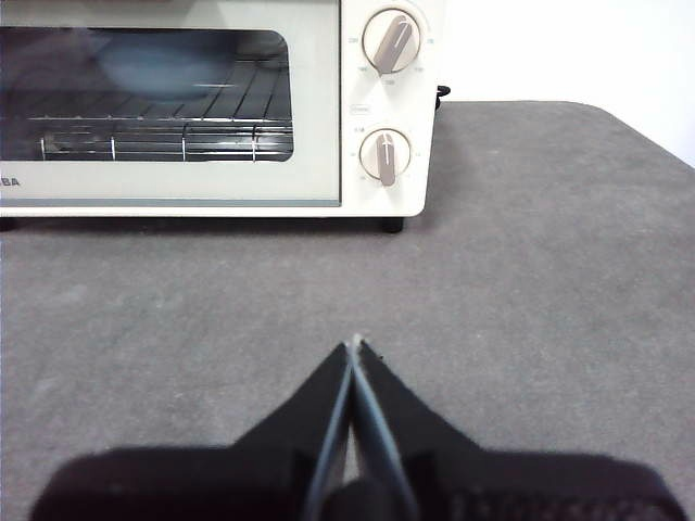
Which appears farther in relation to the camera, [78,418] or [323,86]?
[323,86]

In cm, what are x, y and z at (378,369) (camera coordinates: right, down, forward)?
(0.5, 2.5, 11.1)

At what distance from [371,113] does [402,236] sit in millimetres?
115

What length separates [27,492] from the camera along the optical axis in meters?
0.21

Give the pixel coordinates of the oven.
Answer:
(216, 119)

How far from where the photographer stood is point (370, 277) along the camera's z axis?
1.185 ft

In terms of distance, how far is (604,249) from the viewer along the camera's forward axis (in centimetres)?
40.7

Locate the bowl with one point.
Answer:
(163, 66)

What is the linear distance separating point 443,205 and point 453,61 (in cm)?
35.7

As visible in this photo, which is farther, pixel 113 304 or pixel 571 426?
pixel 113 304

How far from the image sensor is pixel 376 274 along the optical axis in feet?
1.20

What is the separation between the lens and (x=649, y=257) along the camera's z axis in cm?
39.8

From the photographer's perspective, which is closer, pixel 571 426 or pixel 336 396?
pixel 336 396

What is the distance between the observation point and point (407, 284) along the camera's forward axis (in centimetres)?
35.5

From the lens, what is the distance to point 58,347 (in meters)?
0.29

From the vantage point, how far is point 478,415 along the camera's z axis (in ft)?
0.86

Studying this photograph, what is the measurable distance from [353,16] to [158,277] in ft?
0.72

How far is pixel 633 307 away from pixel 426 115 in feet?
0.65

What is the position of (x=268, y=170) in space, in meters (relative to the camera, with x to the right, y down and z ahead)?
(-0.065, -0.065, 0.363)
